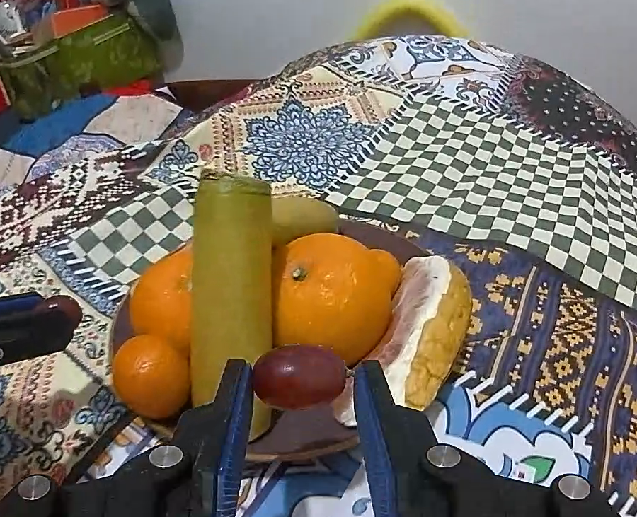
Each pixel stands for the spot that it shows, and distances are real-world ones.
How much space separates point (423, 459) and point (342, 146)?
34.7 centimetres

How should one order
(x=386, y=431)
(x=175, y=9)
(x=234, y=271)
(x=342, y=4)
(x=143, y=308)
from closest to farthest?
(x=386, y=431) < (x=234, y=271) < (x=143, y=308) < (x=342, y=4) < (x=175, y=9)

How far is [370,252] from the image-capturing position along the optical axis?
0.204 m

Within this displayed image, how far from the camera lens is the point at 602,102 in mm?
440

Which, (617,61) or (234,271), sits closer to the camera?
(234,271)

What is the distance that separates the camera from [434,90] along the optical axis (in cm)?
43.8

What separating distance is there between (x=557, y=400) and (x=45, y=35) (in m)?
1.648

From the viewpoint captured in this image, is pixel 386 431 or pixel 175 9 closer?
pixel 386 431

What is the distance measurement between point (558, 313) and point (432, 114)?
0.845ft

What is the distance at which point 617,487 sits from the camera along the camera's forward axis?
14.8 centimetres

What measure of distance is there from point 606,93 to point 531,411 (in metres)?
1.319

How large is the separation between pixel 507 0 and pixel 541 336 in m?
1.202

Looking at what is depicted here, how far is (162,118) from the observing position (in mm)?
884

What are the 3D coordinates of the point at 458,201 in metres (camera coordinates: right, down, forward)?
(0.108, -0.044, 0.323)

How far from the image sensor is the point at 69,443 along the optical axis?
7.24 inches

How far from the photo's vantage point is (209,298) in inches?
6.61

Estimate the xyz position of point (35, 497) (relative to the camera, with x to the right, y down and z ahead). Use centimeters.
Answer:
(-5.0, 4.3, 5.8)

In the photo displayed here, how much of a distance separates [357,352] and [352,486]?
0.058 metres

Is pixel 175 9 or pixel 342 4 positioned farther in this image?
pixel 175 9

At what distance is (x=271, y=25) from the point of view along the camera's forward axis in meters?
1.348

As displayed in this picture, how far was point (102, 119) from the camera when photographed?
0.884 m

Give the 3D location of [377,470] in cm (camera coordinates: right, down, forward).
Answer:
(1.3, 4.4, 8.3)

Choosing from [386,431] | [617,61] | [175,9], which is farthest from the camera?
[175,9]
